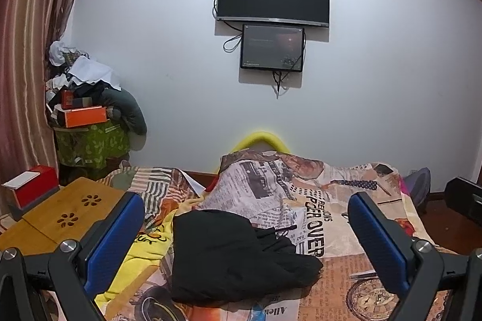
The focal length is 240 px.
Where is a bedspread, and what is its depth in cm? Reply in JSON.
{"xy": [317, 227], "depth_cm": 57.0}
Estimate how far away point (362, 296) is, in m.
0.344
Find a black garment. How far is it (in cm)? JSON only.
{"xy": [234, 260], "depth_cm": 43.7}
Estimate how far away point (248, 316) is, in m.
0.363
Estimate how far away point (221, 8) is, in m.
1.446
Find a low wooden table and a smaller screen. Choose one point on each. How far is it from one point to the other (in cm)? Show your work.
Low wooden table: pixel (59, 219), depth ≈ 57.0 cm
Smaller screen: pixel (271, 47), depth ≈ 145.9 cm
Difference in the image plane ≈ 109.4 cm
Depth difference = 145.9 − 57.0 = 88.9 cm
Straight-line distance = √(difference in the image plane² + depth difference²) = √(109.4² + 88.9²) = 141.0 cm
